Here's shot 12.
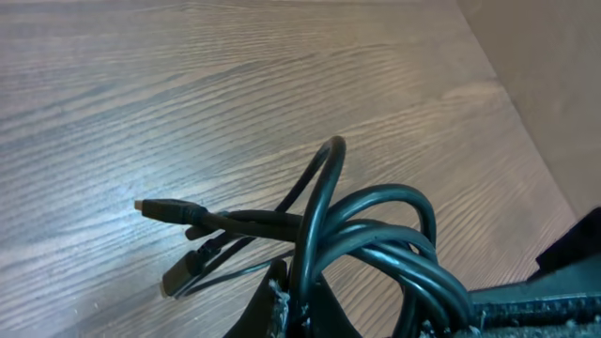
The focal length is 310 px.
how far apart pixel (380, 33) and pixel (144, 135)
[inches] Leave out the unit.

16.9

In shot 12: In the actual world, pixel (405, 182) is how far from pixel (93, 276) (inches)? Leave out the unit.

15.3

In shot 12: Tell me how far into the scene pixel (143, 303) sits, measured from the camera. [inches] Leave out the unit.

10.0

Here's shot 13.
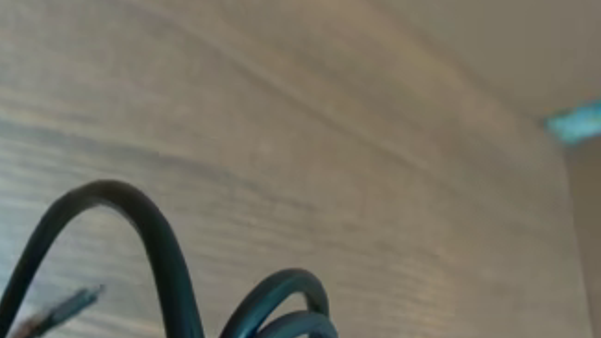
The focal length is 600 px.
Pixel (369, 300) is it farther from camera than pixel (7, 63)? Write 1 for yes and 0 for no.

1

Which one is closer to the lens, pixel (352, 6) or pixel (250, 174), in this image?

pixel (250, 174)

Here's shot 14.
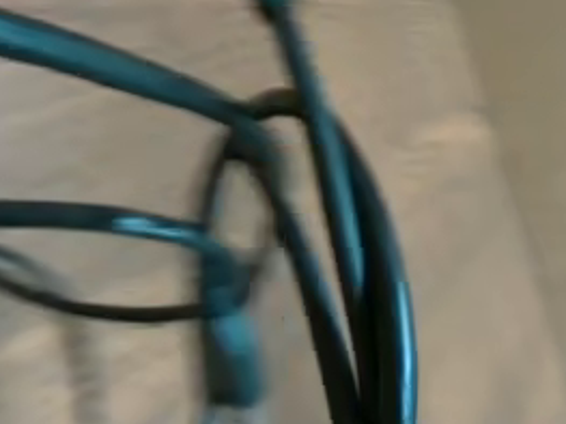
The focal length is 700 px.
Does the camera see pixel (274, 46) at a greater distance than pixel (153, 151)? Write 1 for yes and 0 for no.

1

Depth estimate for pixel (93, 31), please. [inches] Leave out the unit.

12.8

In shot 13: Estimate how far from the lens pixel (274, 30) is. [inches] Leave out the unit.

20.5

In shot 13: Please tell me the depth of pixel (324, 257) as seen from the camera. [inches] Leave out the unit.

18.6

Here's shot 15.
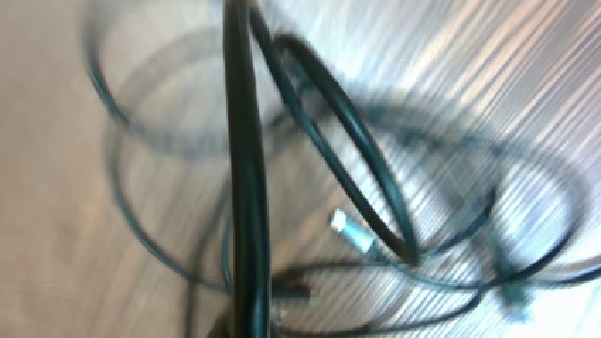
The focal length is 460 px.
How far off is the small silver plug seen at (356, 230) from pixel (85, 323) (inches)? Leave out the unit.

7.4

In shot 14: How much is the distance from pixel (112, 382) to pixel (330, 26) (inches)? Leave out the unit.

12.6

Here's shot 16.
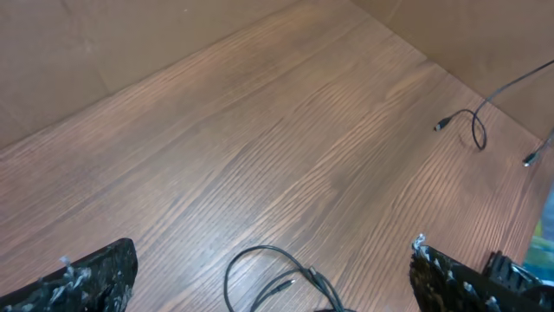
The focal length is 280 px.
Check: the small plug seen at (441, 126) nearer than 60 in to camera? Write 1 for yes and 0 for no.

1

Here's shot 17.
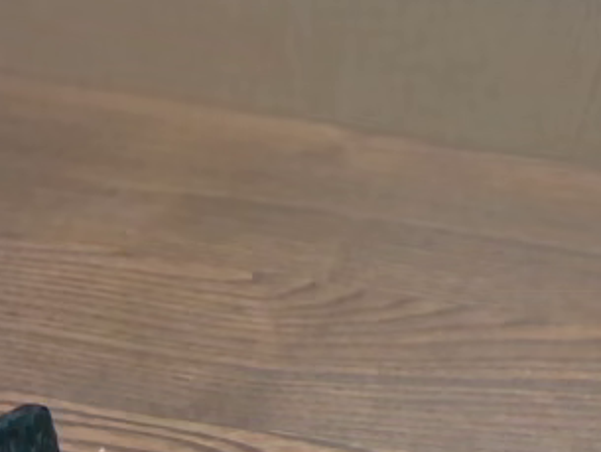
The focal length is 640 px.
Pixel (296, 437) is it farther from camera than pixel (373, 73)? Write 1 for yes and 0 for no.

0

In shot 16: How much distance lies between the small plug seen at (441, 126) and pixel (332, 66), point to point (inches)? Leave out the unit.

12.1

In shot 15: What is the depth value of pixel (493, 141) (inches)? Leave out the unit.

11.1

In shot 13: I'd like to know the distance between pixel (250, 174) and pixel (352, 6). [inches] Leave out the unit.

9.9

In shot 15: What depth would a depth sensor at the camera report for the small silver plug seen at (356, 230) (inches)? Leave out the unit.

11.3

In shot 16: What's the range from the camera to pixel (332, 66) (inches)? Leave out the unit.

28.1

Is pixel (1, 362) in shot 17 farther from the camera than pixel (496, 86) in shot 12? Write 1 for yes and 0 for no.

0

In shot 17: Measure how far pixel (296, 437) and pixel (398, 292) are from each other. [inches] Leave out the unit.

5.1

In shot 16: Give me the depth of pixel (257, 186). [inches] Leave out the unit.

20.5

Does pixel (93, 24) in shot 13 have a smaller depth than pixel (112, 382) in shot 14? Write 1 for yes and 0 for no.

0

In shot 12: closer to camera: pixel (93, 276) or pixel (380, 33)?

pixel (93, 276)

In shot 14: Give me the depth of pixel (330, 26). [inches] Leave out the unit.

20.3

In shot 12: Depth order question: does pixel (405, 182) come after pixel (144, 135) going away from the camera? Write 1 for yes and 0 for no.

1

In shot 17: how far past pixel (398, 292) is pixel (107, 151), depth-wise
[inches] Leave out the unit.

5.3

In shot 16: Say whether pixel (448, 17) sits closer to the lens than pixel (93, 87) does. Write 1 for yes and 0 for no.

0

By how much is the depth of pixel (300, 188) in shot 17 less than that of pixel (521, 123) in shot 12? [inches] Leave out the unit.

7.0

